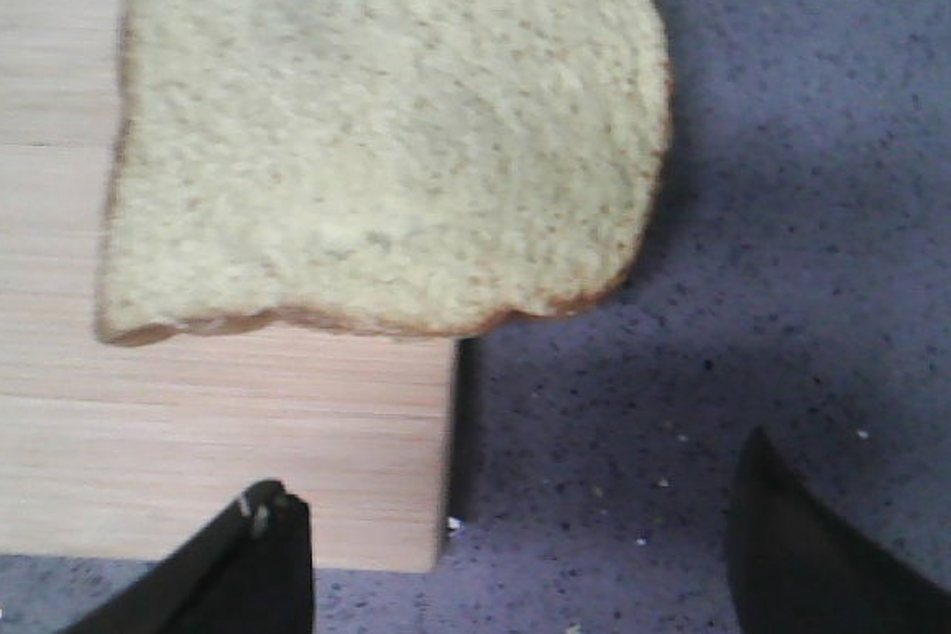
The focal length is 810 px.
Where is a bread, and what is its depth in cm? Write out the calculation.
Location: (390, 135)
Endpoints: (120, 139), (667, 139)
Apparent span = 667 - 120 = 547 px
Real span ~ 14.9 cm
Depth = focal length * real span / apparent span = 810 * 14.9 / 547 = 22.1 cm
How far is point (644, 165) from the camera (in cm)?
21.3
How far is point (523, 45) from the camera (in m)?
0.217
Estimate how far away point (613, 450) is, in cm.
23.7
